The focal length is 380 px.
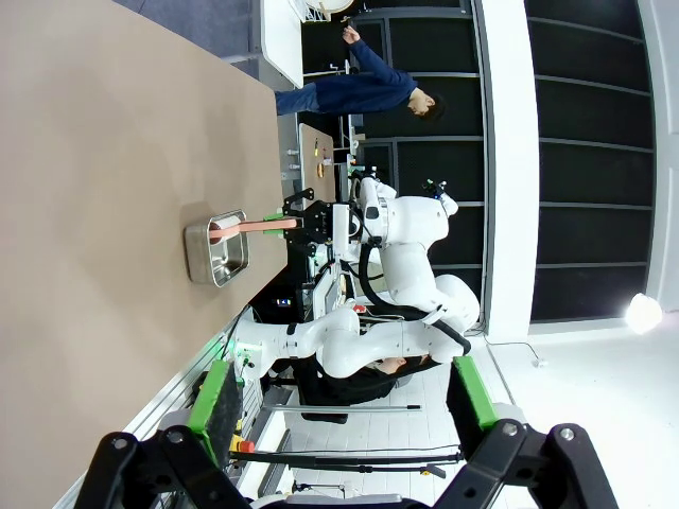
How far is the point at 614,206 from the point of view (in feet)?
12.160

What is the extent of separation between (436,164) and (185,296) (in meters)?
3.988

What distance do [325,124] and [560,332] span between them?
3.811 metres

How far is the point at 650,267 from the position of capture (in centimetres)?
379.2

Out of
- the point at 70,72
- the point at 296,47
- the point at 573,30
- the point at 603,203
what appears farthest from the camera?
the point at 603,203

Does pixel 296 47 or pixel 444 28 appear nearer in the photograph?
pixel 296 47

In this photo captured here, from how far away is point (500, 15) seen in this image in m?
3.262

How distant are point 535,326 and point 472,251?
4.070 feet

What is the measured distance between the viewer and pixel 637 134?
3.386m

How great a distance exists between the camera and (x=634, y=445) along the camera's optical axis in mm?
2204

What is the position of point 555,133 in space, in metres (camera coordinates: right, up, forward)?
(2.397, 1.407, 3.618)

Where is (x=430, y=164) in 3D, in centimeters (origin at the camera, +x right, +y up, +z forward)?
(105.3, 109.2, 421.4)

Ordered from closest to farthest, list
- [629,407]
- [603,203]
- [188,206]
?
1. [188,206]
2. [629,407]
3. [603,203]

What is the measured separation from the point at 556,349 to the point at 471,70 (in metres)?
3.311

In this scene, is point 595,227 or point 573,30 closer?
point 573,30

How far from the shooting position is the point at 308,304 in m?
2.330

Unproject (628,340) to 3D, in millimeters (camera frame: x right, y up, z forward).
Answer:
(3494, -963, 3628)

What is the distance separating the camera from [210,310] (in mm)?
739

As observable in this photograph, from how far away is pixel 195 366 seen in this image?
36.73 inches

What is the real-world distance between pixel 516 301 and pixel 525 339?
1.642ft

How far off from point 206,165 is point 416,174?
150.17 inches

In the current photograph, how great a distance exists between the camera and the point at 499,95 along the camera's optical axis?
3577 millimetres

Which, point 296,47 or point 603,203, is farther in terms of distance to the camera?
point 603,203
